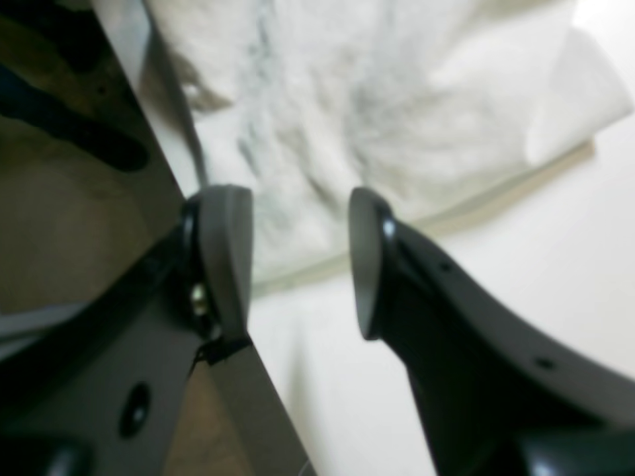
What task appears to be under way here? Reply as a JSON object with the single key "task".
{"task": "handling a cloth on a table"}
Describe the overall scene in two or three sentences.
A dark two-fingered gripper reaches over a white tabletop where a pale, rumpled cloth is spread out. To the left, past the table's edge, a brownish floor and some dark objects are visible.
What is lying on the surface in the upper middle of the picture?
It is a piece of pale, whitish cloth.
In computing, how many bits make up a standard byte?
A standard byte is made up of eight bits.
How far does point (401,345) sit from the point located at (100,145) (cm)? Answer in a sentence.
It's about 110.0 cm.
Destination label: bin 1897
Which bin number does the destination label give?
The label gives bin 1897.
